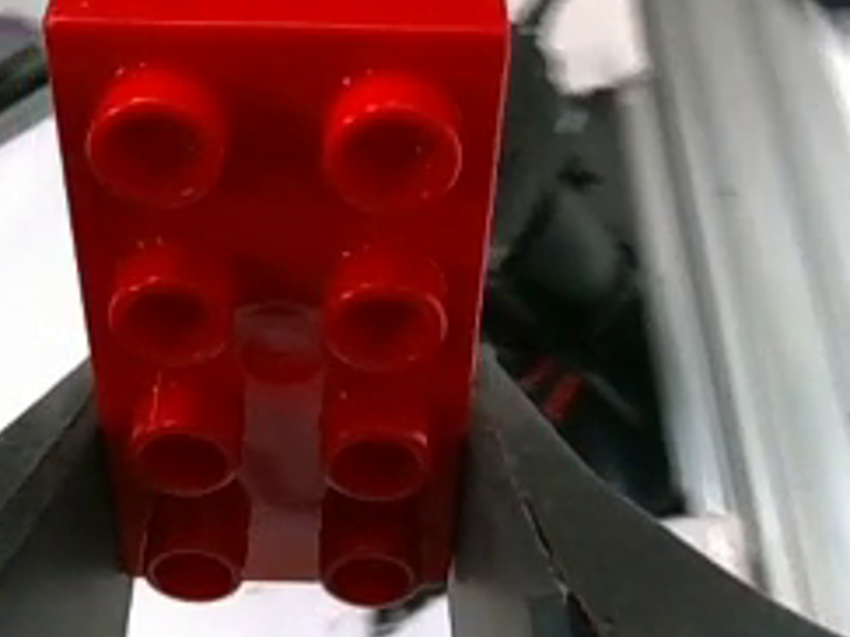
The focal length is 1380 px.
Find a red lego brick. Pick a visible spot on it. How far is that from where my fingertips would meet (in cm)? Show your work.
Where the fingertips would meet: pixel (291, 384), depth ~ 14.9 cm
Red lego brick: pixel (281, 68), depth ~ 9.4 cm
Forward = object depth - fingertip depth = 9.4 - 14.9 = -5.5 cm
Right of the fingertips ~ 0.1 cm
Down from the fingertips ~ -2.9 cm
Total distance = sqrt(forward**2 + right**2 + down**2) = sqrt((-5.5)**2 + 0.1**2 + (-2.9)**2) = 6.2 cm
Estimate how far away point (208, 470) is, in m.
0.117
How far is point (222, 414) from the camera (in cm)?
11.4
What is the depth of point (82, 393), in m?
0.126
